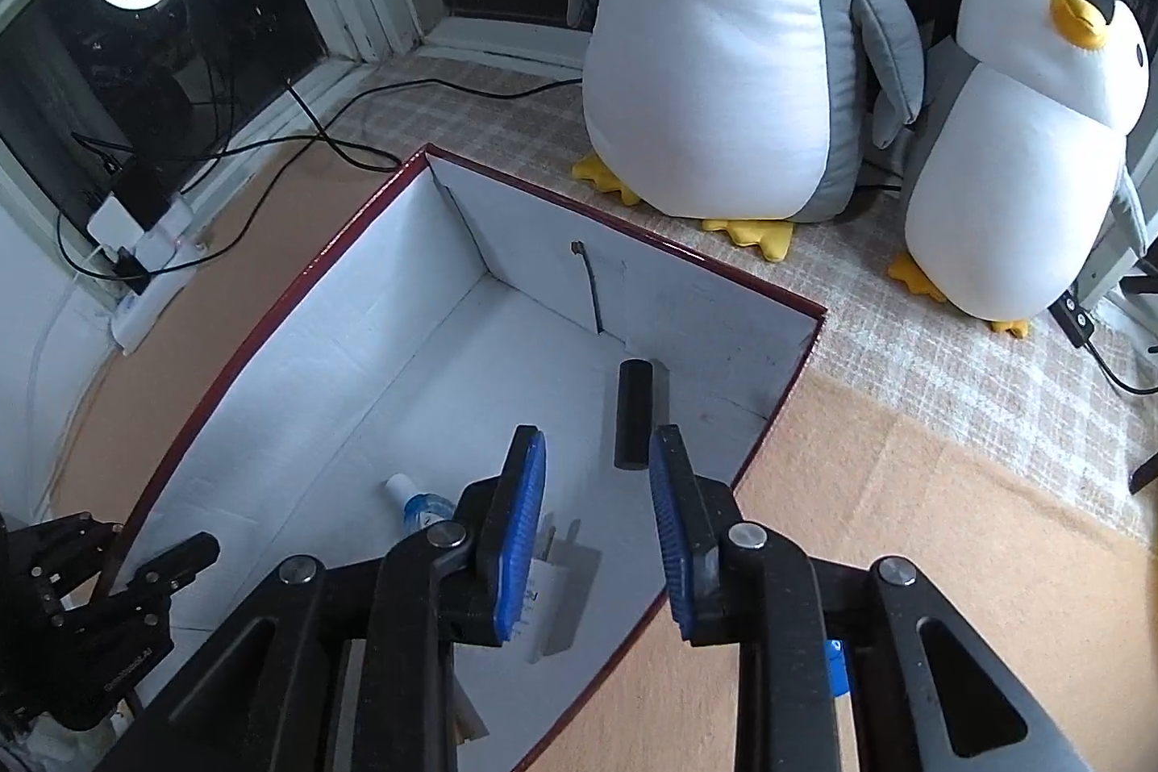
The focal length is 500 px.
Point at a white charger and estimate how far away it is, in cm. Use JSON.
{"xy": [549, 591], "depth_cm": 19.3}
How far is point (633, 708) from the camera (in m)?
0.168
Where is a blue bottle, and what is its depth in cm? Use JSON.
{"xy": [425, 506], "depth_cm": 21.3}
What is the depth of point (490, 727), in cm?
16.7
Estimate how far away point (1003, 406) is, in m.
0.211
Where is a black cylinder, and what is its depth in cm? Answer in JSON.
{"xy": [635, 412], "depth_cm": 22.9}
